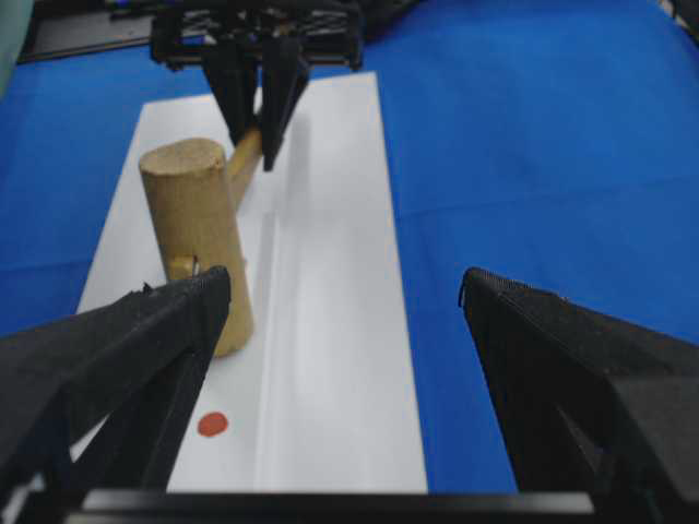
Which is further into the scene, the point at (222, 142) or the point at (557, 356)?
the point at (222, 142)

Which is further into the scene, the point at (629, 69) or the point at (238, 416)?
the point at (629, 69)

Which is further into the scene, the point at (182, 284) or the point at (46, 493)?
the point at (182, 284)

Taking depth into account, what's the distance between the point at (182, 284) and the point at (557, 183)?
roughly 410 millimeters

